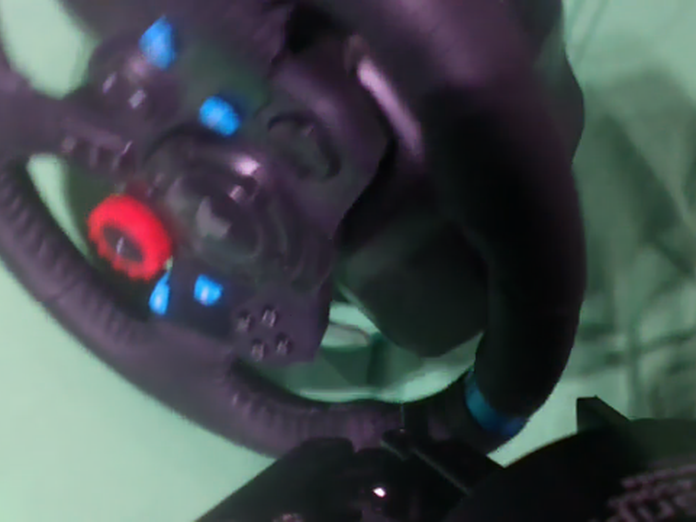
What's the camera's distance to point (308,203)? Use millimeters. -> Roughly 227 millimeters from the viewpoint.
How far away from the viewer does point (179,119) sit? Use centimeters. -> 21.9 centimeters, roughly.
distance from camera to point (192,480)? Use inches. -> 17.0 inches.
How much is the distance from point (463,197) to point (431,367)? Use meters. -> Around 0.280 meters, point to point.
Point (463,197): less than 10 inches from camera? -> yep
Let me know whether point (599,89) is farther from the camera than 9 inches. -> yep
